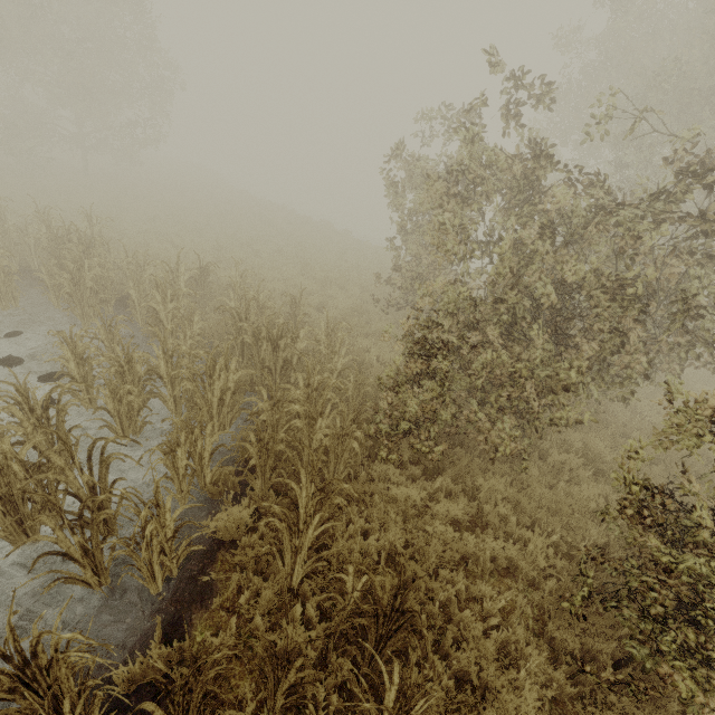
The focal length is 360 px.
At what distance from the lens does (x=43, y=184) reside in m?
18.8

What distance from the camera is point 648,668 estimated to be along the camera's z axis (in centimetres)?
333

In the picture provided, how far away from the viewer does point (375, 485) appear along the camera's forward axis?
5.35 m

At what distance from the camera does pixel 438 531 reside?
506 centimetres

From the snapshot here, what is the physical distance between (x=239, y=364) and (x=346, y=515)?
4.37 meters

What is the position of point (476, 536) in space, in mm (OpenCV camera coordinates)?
(1803, 2717, 5418)

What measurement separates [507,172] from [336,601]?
22.4 ft

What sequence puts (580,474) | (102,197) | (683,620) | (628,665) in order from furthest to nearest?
(102,197) > (580,474) > (628,665) > (683,620)

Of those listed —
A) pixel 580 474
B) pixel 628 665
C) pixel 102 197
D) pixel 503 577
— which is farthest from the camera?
pixel 102 197

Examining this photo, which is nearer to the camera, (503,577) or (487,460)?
(503,577)

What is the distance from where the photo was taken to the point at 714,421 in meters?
3.03

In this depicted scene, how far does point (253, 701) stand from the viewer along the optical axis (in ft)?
11.3

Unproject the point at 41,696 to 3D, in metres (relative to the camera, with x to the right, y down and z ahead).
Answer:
(-2.30, 2.47, 2.60)

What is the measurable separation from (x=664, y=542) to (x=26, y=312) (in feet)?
42.1

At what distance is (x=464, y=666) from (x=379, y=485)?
2.32 meters

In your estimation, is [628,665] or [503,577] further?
[503,577]

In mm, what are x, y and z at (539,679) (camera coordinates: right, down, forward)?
(1868, 3316, 3678)

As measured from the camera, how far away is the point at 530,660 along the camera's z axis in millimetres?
3818

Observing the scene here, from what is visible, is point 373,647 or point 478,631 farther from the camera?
point 478,631

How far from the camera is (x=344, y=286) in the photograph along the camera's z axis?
1392 cm

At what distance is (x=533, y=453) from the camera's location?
23.6ft

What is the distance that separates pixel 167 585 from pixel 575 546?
18.9ft
